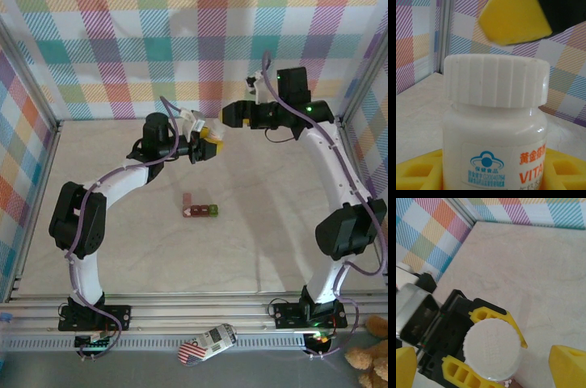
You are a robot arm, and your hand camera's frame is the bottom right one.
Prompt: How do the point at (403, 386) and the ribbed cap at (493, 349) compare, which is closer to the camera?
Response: The point at (403, 386) is the nearer one.

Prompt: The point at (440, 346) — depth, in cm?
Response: 17.3 cm, roughly.

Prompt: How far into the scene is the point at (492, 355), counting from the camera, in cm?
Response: Somewhere near 11.6 cm.

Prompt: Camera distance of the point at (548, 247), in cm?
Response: The depth is 50.6 cm.

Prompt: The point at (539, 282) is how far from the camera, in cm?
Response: Somewhere near 47.6 cm.

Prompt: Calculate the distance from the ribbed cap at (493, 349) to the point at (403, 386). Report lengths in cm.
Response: Approximately 5.9 cm.

